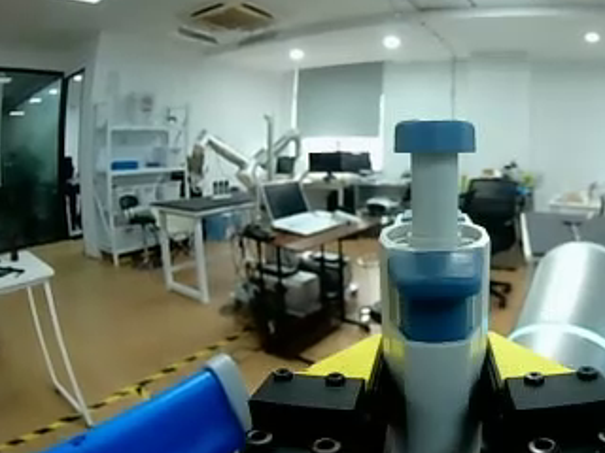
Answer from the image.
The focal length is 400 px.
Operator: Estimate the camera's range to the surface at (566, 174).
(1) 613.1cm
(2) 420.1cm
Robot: 2
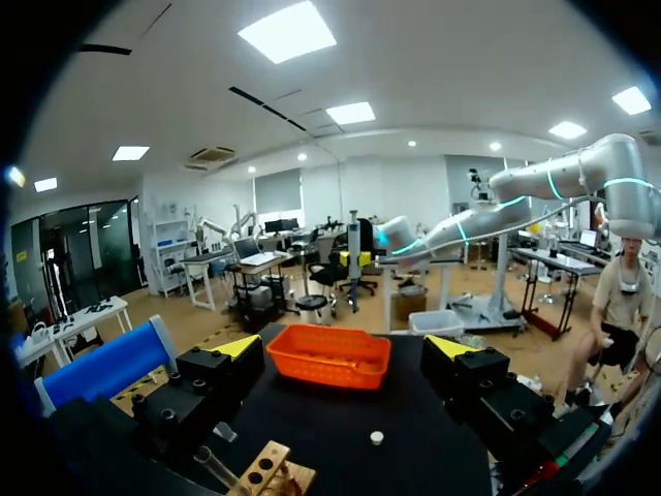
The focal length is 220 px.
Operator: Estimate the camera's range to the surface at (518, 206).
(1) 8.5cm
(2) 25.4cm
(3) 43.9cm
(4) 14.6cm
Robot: 3
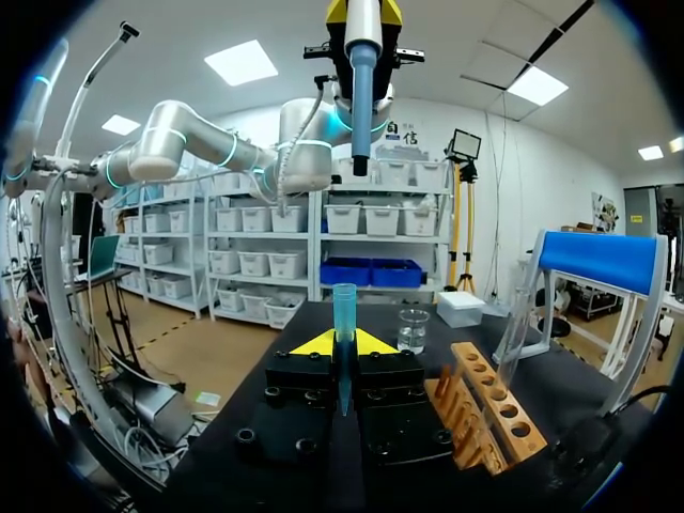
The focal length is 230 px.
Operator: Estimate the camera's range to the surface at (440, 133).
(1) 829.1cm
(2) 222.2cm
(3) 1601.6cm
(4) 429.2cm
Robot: 2
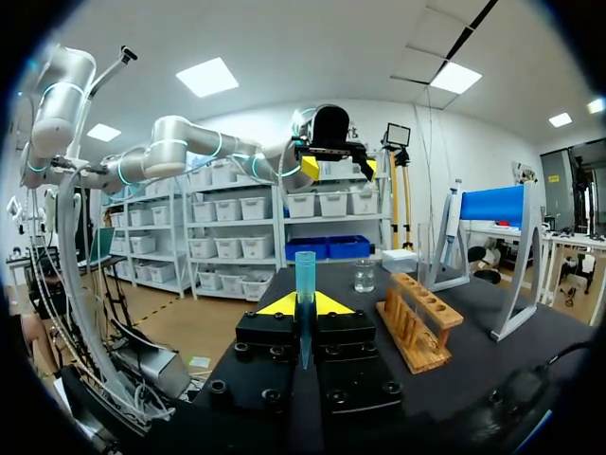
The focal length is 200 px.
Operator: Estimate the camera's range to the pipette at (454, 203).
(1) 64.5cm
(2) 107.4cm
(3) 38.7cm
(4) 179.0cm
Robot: 3
